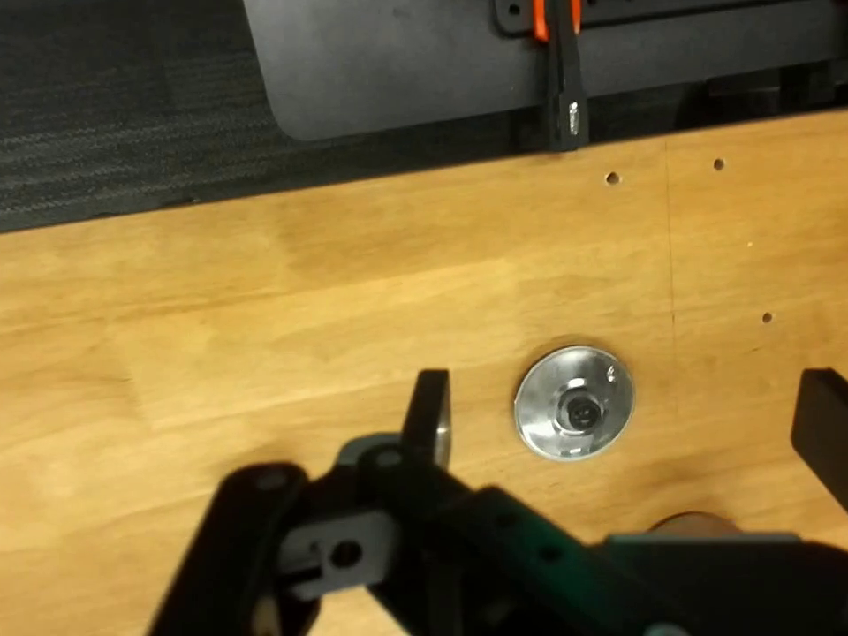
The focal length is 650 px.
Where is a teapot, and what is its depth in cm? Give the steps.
Position in the image: (695, 524)
Endpoints: (653, 524), (736, 524)
Span in the image = 736 - 653 = 83 px
Physical span: about 7.1 cm
Distance from the camera = focal length * physical span / span in the image = 650 * 7.1 / 83 = 55.6 cm
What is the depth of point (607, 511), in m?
0.536
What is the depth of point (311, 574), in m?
0.108
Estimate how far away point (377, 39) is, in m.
0.411
